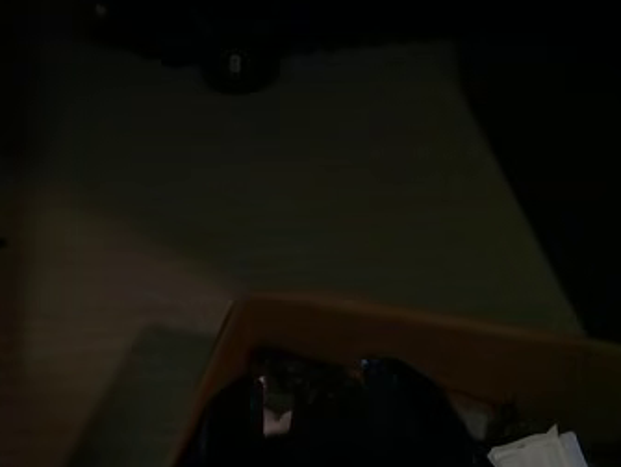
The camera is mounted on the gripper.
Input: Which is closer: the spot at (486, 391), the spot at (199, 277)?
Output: spot at (486, 391)
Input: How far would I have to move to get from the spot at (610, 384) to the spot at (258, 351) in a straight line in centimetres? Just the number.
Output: 37.5
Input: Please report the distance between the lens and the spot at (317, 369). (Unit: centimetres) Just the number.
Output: 85.1
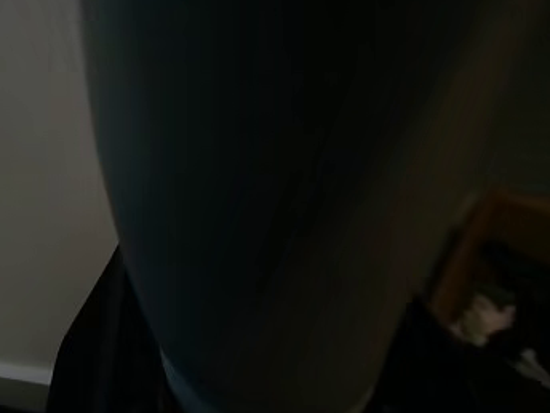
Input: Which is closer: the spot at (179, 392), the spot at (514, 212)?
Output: spot at (179, 392)
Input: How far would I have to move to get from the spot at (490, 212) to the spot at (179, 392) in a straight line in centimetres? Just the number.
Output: 83.0
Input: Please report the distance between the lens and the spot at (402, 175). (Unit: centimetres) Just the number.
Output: 5.6
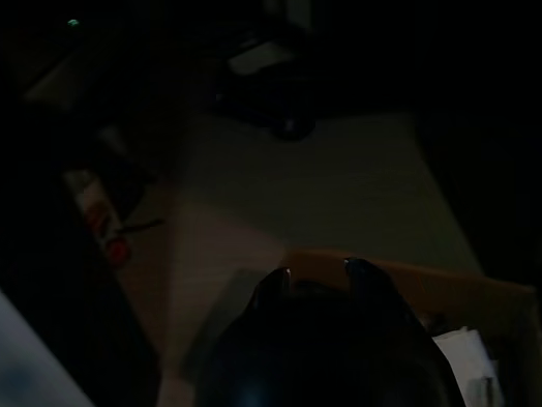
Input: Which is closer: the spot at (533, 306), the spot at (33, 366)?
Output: spot at (33, 366)
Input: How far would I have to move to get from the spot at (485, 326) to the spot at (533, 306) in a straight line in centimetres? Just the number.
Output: 10.6
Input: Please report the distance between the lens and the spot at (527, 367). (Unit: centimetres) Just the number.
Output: 65.8
